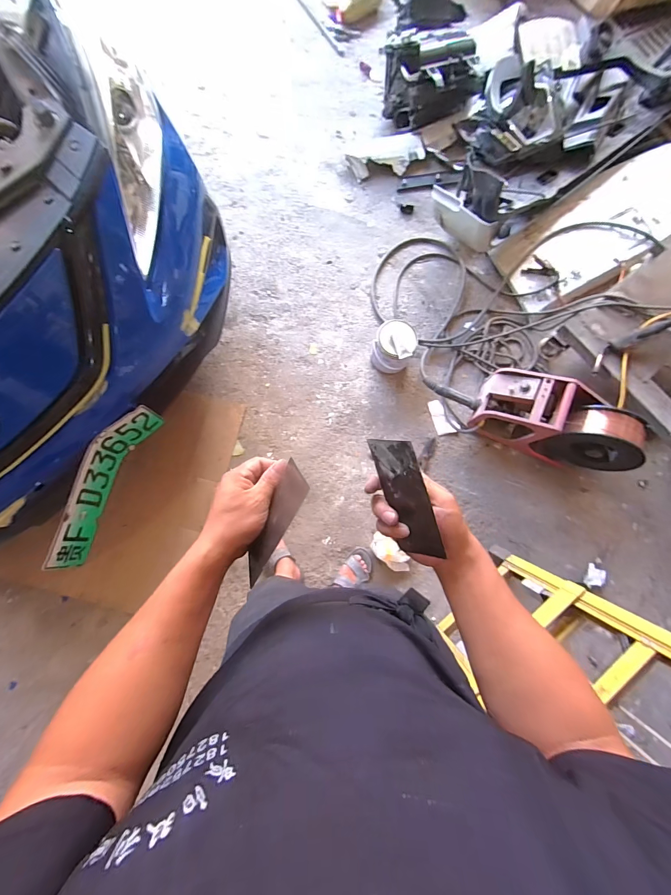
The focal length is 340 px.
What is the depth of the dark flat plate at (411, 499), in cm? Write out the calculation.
Edge pixels: (389, 440), (423, 555)
Real size: about 13.1 cm
Apparent size = sqrt((423 - 389)^2 + (555 - 440)^2) = 120 px
Distance from the camera = focal length * real size / apparent size = 340 * 13.1 / 120 = 37.1 cm
